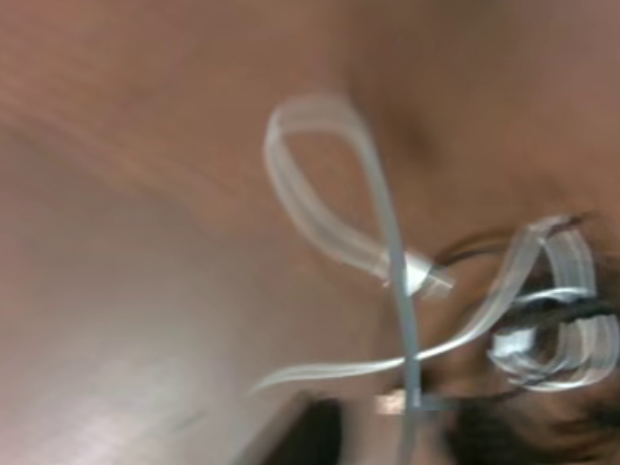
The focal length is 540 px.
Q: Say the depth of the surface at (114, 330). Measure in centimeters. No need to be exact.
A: 32 cm
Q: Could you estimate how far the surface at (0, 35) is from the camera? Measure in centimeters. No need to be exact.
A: 32 cm
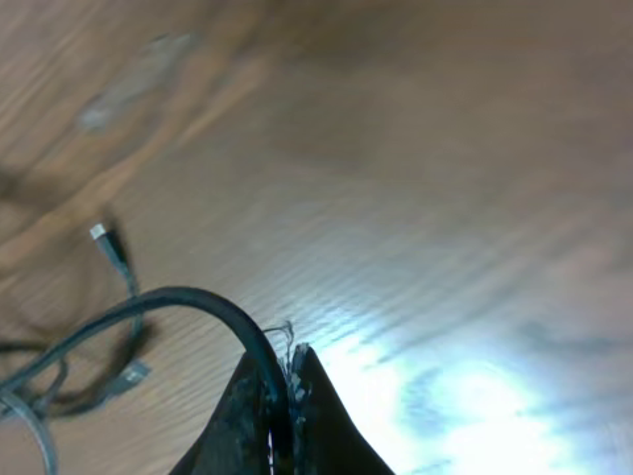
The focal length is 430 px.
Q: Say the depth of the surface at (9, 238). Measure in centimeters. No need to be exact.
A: 26 cm
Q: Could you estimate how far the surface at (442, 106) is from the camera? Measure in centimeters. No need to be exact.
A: 22 cm
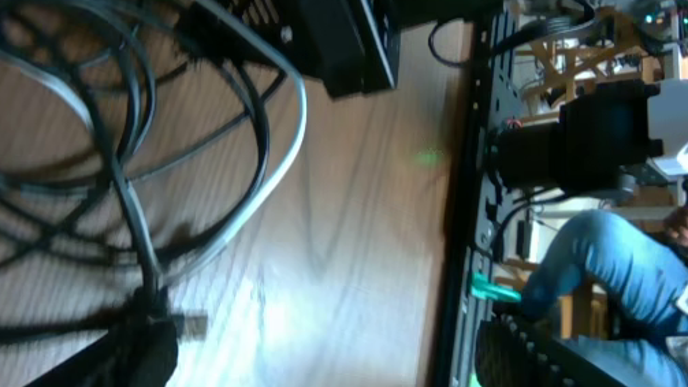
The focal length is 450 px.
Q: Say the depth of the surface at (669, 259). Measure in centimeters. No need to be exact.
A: 114 cm
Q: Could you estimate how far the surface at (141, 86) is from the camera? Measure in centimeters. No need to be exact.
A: 22 cm
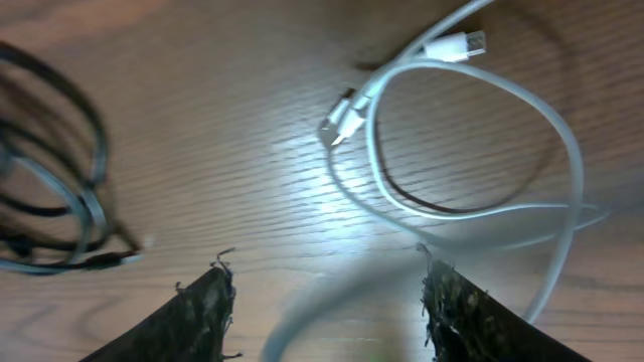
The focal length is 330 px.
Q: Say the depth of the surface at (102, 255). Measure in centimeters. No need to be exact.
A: 24 cm
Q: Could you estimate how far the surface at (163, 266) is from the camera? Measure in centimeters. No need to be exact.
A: 25 cm
